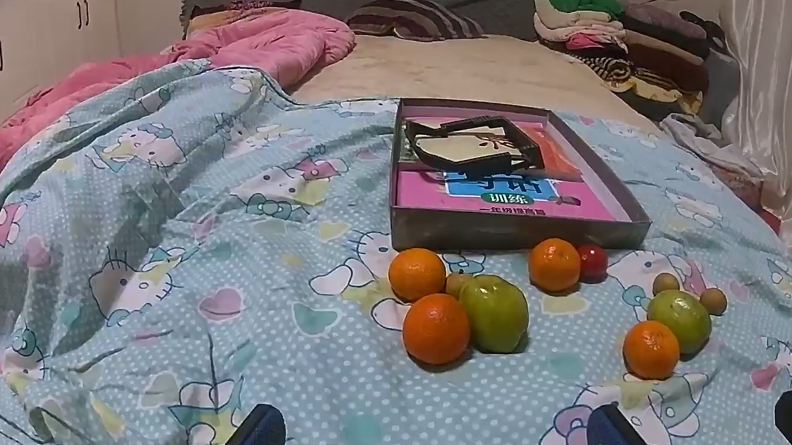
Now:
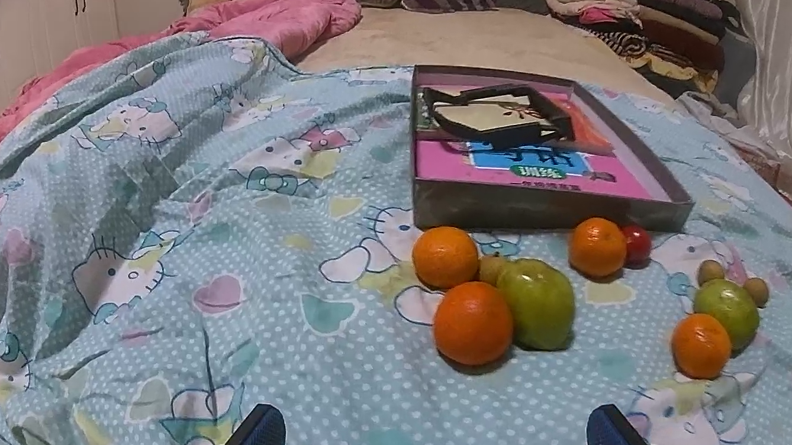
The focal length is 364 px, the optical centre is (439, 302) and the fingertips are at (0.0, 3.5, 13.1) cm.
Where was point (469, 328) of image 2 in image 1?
[432, 332]
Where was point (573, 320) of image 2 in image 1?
[528, 328]
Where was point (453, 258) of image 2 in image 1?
[422, 275]
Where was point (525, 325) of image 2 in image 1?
[481, 330]
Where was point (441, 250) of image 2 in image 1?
[412, 268]
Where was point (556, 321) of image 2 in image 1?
[508, 327]
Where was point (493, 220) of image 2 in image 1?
[462, 242]
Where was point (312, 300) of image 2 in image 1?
[302, 308]
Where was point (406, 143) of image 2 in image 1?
[388, 174]
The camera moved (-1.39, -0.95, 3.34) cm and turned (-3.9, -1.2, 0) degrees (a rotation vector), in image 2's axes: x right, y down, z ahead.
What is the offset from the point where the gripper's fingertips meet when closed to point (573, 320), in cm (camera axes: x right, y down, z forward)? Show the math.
In image 1: (528, 328)
Lens distortion: too large to triangulate
Estimated depth ≈ 18.4 cm
Right of the camera ≈ 7.2 cm
Down from the camera ≈ 0.9 cm
From the fingertips = (right, down, depth) - fingertips = (7.2, 0.9, 18.4) - (0.0, 3.5, 13.1) = (7.2, -2.6, 5.3) cm
Between the fingers? no
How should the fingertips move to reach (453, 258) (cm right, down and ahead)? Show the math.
In image 1: (422, 275)
Lens distortion: small
With the camera's turn undone = (422, 275) rotated by (3.9, 1.2, 0) degrees = (430, 250)
Parallax in x = 430 - 453 = -23 px
Pixels from centre = 430 - 439 = -9 px
Depth = (focal length * move right - pixels from centre * move ahead) / parallax = (364 * (-1.39) - (-9) * 3.34) / (-23) = (-505.96 - (-30.06)) / (-23) = -475.9 / (-23) = 20.7 cm
Right of the camera = (x - centre x) * depth / focal length = (453 - 439) * 20.7 / 364 = 0.8 cm
Down from the camera = (y - centre y) * depth / focal length = (258 - 302) * 20.7 / 364 = -2.5 cm
From the fingertips = (right, down, depth) - fingertips = (0.8, -2.5, 20.7) - (0.0, 3.5, 13.1) = (0.8, -6.0, 7.6) cm
Between the fingers? no
